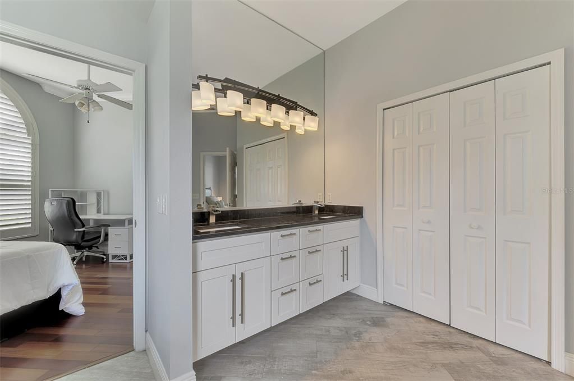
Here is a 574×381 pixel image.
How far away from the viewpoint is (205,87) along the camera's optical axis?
2125mm

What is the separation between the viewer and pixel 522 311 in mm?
1740

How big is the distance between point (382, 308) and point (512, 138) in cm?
176

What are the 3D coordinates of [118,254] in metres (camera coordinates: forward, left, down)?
(4.37, 2.86, 1.09)

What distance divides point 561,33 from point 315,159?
2117mm

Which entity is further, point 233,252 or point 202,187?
point 202,187

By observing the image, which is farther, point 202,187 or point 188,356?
point 202,187

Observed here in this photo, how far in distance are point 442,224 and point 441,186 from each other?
315 mm

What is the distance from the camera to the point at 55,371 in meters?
1.62

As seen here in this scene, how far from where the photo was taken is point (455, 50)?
6.80 feet

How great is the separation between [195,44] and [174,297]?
75.5 inches

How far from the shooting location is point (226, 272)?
165 centimetres

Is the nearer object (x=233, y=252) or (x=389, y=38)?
(x=233, y=252)

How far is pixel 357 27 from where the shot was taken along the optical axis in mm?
2740

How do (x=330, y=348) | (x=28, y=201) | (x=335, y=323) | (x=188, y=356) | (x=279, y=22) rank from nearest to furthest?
1. (x=188, y=356)
2. (x=330, y=348)
3. (x=335, y=323)
4. (x=279, y=22)
5. (x=28, y=201)

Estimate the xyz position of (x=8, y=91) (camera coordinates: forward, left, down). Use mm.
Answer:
(3607, 3904, -1383)

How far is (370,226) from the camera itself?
8.81 ft

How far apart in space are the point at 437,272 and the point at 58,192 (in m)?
5.65

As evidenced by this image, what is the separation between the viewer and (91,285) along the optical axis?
3.21 m

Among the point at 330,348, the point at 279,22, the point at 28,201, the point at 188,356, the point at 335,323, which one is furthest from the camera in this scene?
the point at 28,201

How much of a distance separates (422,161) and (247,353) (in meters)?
2.09

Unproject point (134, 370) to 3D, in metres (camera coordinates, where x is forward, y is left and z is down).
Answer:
(1.64, 0.97, 1.15)

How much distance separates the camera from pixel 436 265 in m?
2.20
